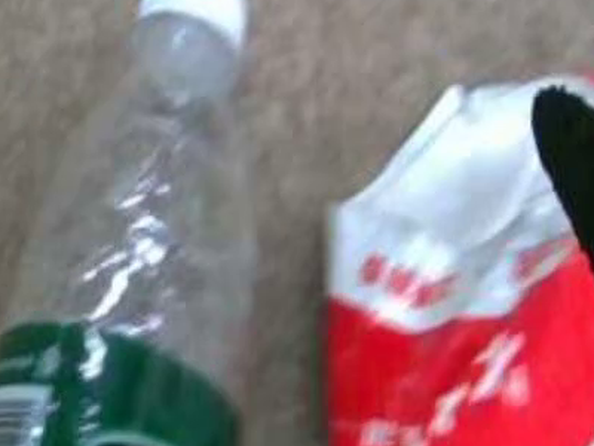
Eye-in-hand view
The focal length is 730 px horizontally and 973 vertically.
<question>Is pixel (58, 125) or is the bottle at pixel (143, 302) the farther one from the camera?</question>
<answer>Pixel (58, 125)</answer>
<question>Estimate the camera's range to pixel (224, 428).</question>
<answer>16.5cm</answer>
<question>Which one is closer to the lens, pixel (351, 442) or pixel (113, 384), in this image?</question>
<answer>Pixel (113, 384)</answer>
